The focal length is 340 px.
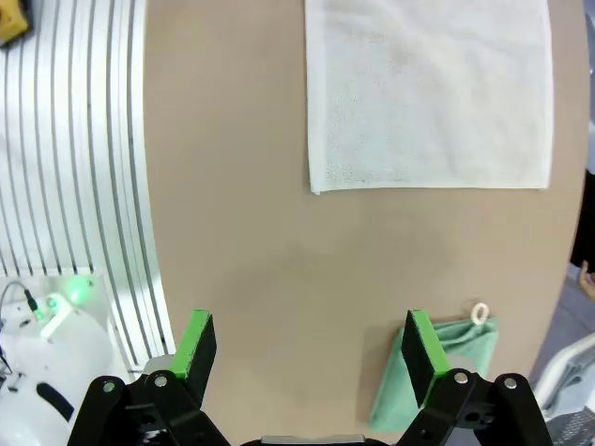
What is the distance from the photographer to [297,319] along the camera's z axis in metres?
0.356

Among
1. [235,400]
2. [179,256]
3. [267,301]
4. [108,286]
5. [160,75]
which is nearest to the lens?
[160,75]

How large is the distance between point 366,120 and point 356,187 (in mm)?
66

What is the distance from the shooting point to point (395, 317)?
0.382 m

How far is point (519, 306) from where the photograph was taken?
42.9 centimetres

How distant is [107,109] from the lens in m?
0.378

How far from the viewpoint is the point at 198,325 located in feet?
0.395

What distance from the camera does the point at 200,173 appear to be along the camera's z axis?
0.971 ft

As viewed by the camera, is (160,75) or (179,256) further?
(179,256)

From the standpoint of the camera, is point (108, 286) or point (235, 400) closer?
point (235, 400)

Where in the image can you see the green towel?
[395,393]

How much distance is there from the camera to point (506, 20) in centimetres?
30.2

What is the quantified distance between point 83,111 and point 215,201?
0.829 feet

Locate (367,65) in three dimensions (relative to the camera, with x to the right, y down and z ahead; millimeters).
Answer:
(66, -150, 295)

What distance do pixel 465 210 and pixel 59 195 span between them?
1.734 feet

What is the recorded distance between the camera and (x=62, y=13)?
0.321m

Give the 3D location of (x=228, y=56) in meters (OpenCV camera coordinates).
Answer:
(-0.060, -0.147, 0.271)

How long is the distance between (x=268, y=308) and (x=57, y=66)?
0.422 metres
